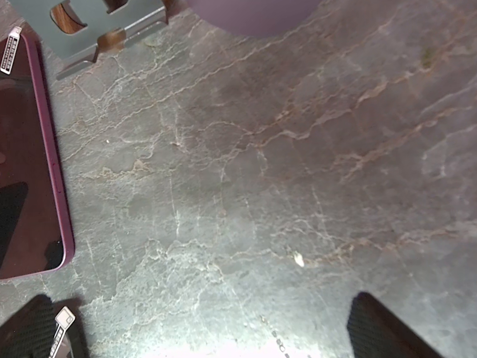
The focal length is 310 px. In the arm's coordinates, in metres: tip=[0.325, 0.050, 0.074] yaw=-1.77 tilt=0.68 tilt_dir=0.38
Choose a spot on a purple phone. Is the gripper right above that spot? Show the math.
Purple phone: at (16, 161)
Spot straight below the gripper: (245, 259)
Error right in the image ≈ -0.149 m
Error up in the image ≈ 0.046 m
Image right, in the arm's axes = (cos(yaw), sin(yaw)) = (cos(-1.77), sin(-1.77)) = (-0.198, -0.980)
Image up, in the arm's axes = (-sin(yaw), cos(yaw)) = (0.980, -0.198)
Move = error right × image right + error up × image up = -0.149 × (-0.198, -0.980) + 0.046 × (0.980, -0.198) = (0.075, 0.137) m
Goal = tip + move = (0.325, 0.050) + (0.075, 0.137) = (0.400, 0.187) m
Distance to move = √(0.075² + 0.137²) = 0.156 m
Lined up (within 0.02 m)? 0.156 ≥ 0.02, so no
